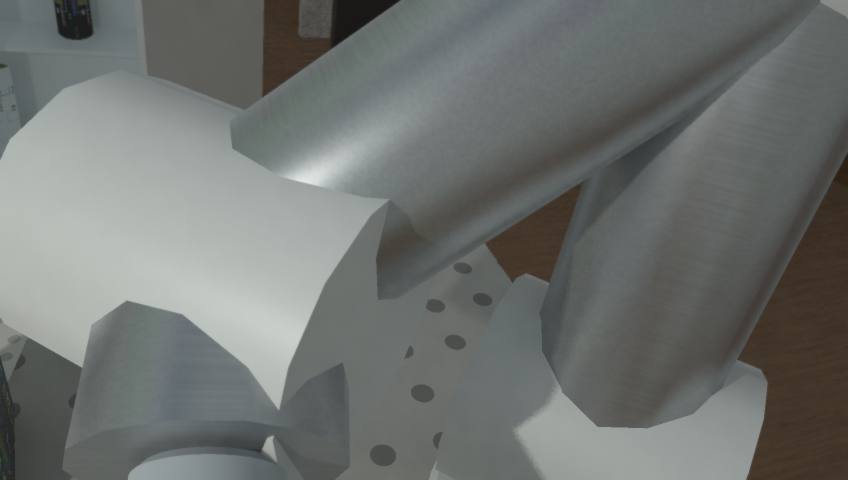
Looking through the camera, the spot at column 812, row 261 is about 228.7 cm away.
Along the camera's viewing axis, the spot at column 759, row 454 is 157.0 cm out.
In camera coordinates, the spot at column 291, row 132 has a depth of 20.4 cm.
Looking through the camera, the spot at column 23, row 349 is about 44.9 cm away.
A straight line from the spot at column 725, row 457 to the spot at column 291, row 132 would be 20.2 cm long.
